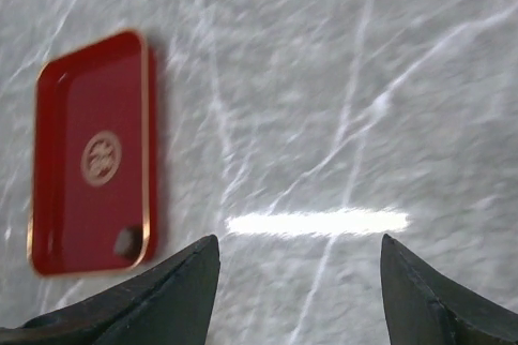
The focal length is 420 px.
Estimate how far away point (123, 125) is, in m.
0.43
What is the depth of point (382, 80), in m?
0.32
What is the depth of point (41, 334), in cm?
6.3
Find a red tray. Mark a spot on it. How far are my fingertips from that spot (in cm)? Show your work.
Where the fingertips would meet: pixel (296, 248), depth ≈ 14.9 cm
Red tray: pixel (93, 219), depth ≈ 42.7 cm
Forward = object depth − fingertip depth = 42.7 − 14.9 = 27.8 cm
Right of the fingertips ≈ -21.8 cm
Down from the fingertips ≈ 0.5 cm
Distance = √(forward² + right² + down²) = √(27.8² + (-21.8)² + 0.5²) = 35.3 cm
